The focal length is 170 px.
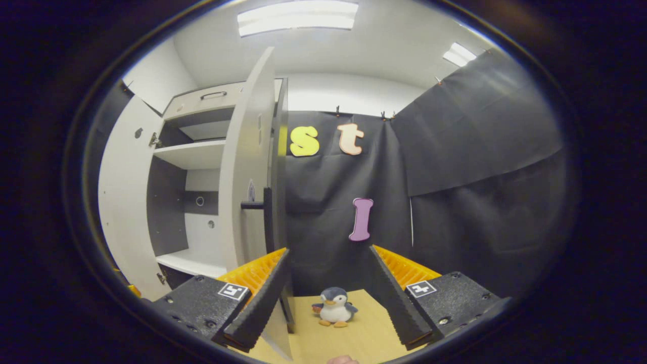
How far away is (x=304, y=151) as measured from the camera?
38.08 inches

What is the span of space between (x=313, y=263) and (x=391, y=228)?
54.1 cm

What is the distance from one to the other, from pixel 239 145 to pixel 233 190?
58 millimetres

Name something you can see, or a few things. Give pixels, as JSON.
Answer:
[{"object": "penguin toy", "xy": [334, 313]}]

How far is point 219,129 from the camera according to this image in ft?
1.750

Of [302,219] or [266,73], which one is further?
[302,219]

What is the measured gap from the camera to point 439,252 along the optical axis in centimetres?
67.1

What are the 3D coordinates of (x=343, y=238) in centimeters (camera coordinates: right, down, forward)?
(11.6, 35.2, 90.3)

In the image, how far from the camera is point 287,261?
0.440ft

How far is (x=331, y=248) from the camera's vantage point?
35.04 inches

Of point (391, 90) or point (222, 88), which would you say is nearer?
point (222, 88)

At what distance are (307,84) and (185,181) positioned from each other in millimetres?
1268

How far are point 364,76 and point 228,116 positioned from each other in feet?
4.772

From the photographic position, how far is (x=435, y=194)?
75.0cm

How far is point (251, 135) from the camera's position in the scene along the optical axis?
0.205 metres

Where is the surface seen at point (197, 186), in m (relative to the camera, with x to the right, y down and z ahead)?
(-0.600, 0.003, 0.602)

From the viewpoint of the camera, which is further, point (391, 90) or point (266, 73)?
point (391, 90)

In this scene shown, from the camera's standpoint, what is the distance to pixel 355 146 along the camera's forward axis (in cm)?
101.1
